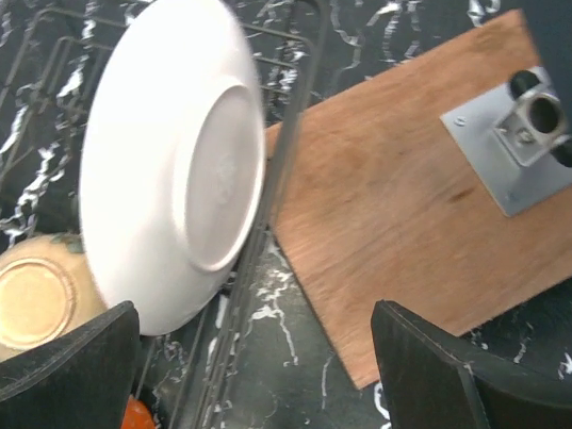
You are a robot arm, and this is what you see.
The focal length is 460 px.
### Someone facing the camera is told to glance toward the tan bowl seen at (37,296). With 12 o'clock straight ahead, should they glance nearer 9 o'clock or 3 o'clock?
3 o'clock

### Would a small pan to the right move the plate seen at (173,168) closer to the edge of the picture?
yes

